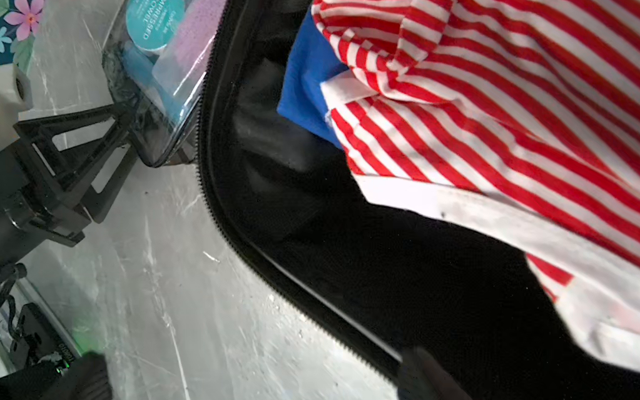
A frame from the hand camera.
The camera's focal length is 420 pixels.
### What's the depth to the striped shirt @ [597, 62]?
The striped shirt @ [597, 62] sits about 168 mm away.

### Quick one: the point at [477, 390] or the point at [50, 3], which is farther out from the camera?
The point at [50, 3].

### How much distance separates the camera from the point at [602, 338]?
About 169 mm from the camera.

